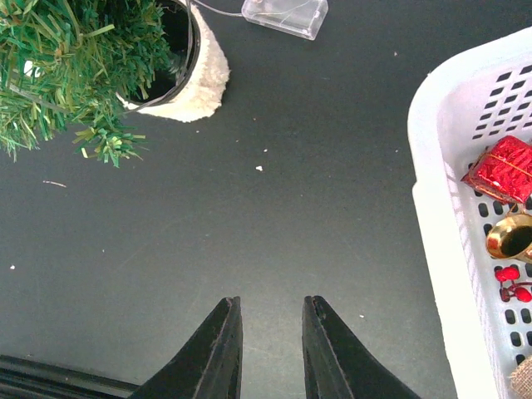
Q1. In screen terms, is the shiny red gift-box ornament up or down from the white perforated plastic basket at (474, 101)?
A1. down

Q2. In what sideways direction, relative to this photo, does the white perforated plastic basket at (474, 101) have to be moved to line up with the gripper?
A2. left

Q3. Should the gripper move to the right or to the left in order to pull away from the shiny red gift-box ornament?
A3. left

